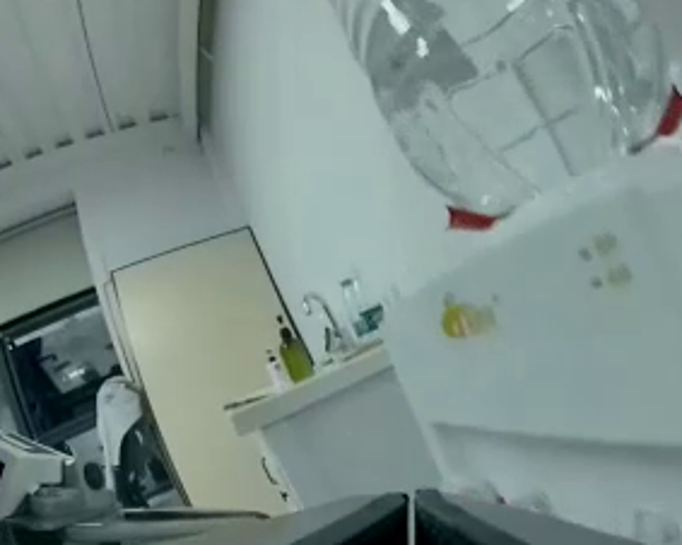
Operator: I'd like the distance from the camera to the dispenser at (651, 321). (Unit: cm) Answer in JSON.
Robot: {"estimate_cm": 10.5}
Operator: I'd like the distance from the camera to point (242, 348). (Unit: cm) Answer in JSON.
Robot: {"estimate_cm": 203.3}
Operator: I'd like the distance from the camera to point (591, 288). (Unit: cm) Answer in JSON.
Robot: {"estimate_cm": 12.8}
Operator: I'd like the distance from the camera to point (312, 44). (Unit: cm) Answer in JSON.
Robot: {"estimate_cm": 98.4}
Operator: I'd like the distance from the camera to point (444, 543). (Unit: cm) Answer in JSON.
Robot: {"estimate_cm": 7.5}
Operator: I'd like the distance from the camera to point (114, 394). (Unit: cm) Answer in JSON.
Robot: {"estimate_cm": 183.1}
